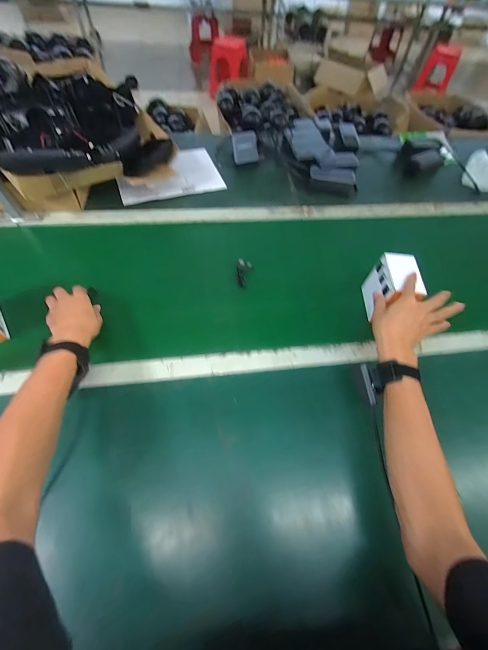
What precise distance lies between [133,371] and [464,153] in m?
1.304

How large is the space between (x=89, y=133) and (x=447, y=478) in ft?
3.139

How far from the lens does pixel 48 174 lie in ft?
1.898

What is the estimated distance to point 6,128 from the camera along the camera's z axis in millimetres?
619

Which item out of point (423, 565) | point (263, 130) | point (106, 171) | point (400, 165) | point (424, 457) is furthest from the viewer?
point (263, 130)

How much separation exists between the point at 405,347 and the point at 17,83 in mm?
995

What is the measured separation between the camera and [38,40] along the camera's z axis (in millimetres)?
1645

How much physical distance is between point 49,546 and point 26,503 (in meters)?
0.149

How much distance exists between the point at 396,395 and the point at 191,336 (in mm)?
396

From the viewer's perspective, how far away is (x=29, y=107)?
2.086ft

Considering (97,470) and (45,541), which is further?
(97,470)

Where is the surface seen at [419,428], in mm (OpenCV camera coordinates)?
(243, 143, 384)

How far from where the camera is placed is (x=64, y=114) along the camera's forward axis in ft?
2.140

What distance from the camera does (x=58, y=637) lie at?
0.764 feet

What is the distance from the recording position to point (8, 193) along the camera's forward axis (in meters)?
0.633

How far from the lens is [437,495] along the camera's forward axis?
339 mm

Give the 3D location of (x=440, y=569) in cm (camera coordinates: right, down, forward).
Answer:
(21.0, 26.1, 29.7)

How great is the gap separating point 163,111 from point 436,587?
224.4cm

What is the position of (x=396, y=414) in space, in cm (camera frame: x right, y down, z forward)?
(21.8, 12.7, 39.7)

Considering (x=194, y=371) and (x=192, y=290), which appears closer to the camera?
(x=194, y=371)

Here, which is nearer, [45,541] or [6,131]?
[45,541]

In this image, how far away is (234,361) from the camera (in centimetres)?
53.4

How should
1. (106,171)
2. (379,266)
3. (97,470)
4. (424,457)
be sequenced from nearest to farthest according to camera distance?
(424,457) → (97,470) → (379,266) → (106,171)
